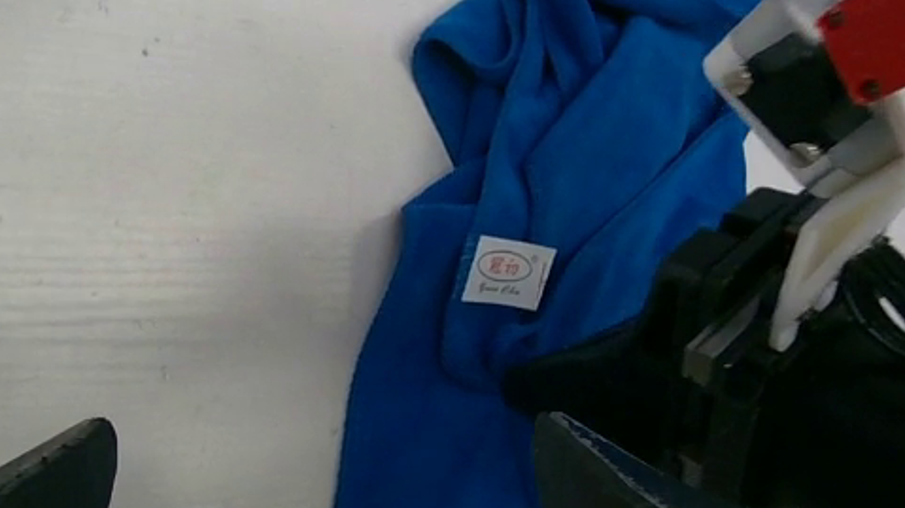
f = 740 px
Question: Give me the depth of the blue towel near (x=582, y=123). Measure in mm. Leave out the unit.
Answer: 297

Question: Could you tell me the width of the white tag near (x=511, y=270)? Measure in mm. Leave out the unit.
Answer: 24

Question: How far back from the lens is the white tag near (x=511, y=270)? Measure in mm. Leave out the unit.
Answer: 275

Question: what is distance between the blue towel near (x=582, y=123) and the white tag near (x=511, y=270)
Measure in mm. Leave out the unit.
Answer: 73

